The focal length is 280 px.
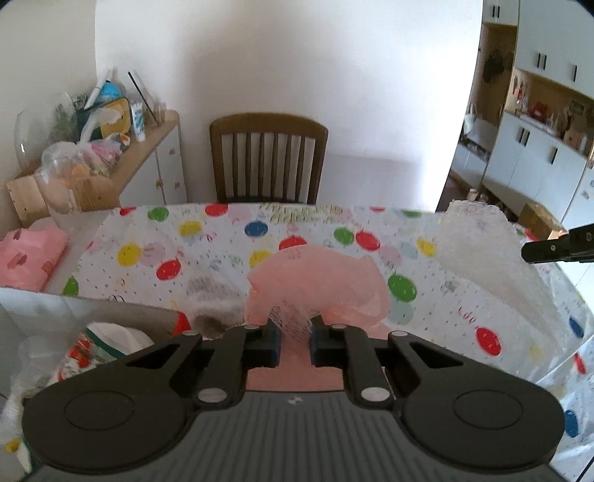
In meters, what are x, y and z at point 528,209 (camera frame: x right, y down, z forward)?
(1.627, -0.251, 1.420)

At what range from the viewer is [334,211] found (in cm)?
49.9

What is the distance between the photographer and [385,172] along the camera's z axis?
1.206m

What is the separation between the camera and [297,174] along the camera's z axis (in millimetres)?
1064

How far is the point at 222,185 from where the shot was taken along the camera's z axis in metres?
1.082

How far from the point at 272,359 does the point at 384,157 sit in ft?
3.993

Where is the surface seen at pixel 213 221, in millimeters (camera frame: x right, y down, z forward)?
(-137, -41, 454)

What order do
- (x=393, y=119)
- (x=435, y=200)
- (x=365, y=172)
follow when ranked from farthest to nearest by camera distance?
1. (x=435, y=200)
2. (x=365, y=172)
3. (x=393, y=119)

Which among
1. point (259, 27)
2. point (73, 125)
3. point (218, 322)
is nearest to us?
point (218, 322)

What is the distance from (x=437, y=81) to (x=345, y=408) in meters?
1.292

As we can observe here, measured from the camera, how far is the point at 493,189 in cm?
199.2

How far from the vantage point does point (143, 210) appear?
0.462m

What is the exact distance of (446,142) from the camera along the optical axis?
112.5 centimetres

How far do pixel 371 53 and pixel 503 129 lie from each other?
177.8 centimetres

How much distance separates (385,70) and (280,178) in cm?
62.4

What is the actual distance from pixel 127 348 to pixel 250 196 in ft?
3.329

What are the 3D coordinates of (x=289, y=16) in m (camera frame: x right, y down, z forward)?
(-0.017, -0.810, 0.737)

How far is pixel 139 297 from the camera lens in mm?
318

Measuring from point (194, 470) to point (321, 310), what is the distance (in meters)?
0.100

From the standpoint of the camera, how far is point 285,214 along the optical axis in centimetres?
47.9

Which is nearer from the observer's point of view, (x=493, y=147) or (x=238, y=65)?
(x=238, y=65)

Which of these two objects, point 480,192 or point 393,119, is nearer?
point 393,119

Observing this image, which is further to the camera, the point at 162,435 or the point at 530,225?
the point at 530,225
